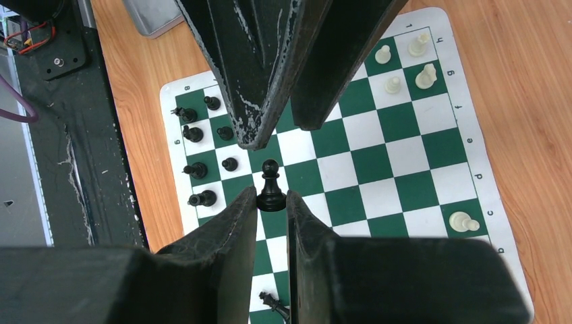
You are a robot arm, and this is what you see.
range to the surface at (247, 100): 10.7 cm
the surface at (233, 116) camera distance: 11.5 cm
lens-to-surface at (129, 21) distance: 36.7 cm
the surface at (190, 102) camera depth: 34.4 cm
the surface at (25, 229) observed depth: 36.7 cm
